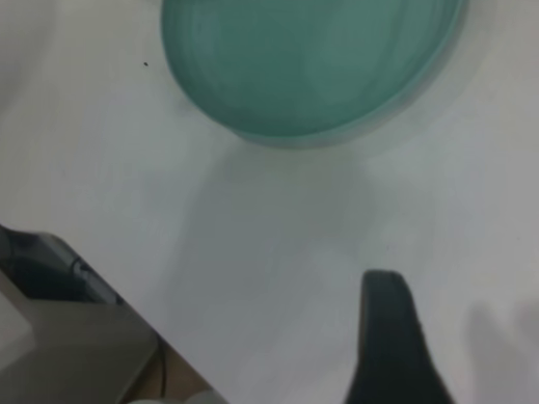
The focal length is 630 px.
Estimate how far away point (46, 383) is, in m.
1.011
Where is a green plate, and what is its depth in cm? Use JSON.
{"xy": [298, 30], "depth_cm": 40.8}
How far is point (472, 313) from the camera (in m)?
0.337
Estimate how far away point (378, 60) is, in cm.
38.3
